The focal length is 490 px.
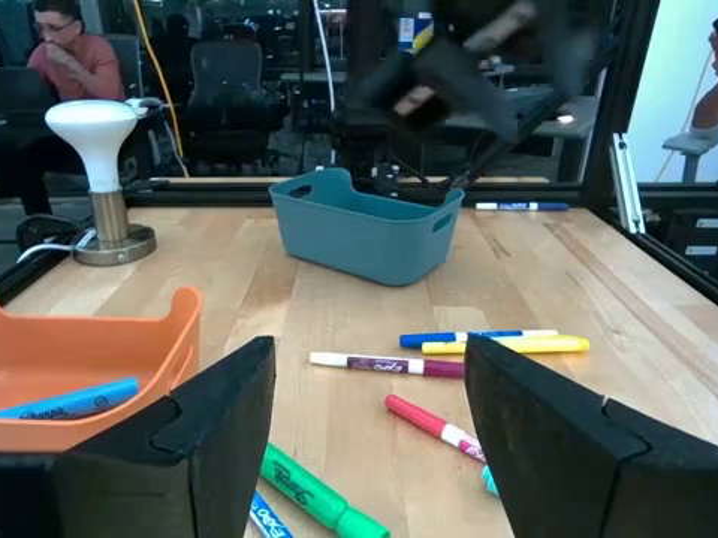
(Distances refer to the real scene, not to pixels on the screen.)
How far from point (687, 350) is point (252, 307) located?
390 mm

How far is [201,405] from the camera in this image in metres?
0.068

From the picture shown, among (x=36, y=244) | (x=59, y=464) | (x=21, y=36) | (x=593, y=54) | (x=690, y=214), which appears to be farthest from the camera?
(x=21, y=36)

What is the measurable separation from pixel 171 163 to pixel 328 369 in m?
2.434

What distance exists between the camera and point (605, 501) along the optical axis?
0.063m

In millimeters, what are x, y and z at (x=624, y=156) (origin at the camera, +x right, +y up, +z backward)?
(380, 162, -715)

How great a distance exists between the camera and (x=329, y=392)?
0.362 metres

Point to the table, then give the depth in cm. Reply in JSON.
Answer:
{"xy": [222, 329], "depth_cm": 43.6}

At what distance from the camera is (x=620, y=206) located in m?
0.711

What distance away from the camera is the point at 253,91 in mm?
3086

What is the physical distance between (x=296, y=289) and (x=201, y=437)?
1.495 feet

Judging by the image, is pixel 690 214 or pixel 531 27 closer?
pixel 531 27

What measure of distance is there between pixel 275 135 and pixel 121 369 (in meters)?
2.952

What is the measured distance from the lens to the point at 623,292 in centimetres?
52.3

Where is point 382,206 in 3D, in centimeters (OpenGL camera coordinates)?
(2.9, 8.0, -63.2)

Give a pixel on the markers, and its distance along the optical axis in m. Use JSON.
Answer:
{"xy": [446, 351], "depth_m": 0.404}

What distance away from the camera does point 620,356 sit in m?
0.416

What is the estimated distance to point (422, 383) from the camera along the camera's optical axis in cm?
37.4

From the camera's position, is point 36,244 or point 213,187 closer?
point 36,244
